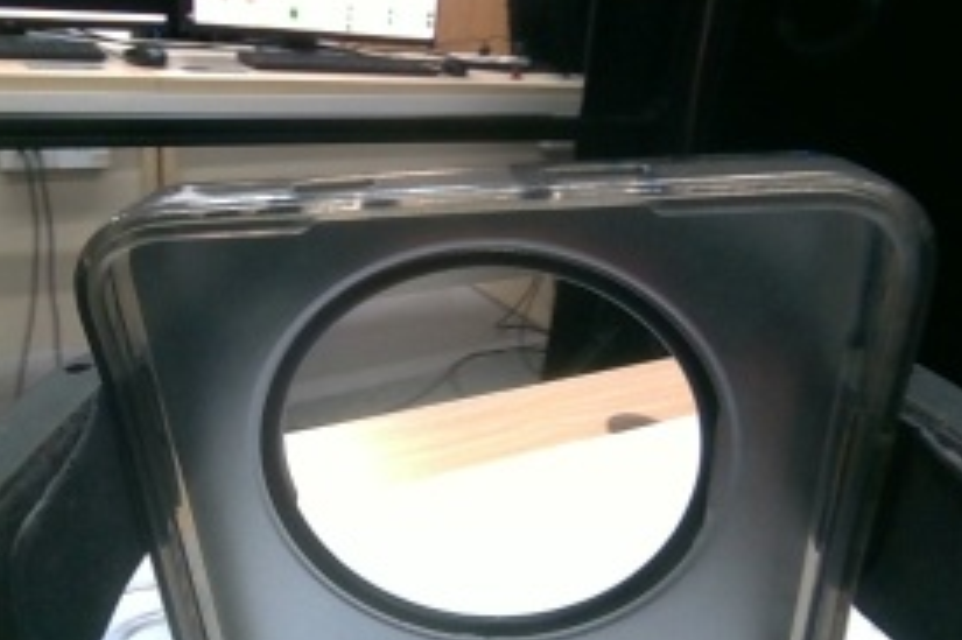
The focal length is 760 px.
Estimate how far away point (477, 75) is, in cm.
186.1
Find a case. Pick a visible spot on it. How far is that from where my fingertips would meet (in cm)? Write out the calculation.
Where the fingertips would meet: at (467, 382), depth ~ 11.4 cm
Case: at (753, 253), depth ~ 7.2 cm
Ahead = object depth - fingertip depth = 7.2 - 11.4 = -4.2 cm
Right of the fingertips ~ 2.4 cm
Down from the fingertips ~ -1.5 cm
Straight-line distance = sqrt(ahead**2 + right**2 + down**2) = sqrt((-4.2)**2 + 2.4**2 + (-1.5)**2) = 5.1 cm
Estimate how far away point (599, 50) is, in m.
1.36
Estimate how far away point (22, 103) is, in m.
0.98
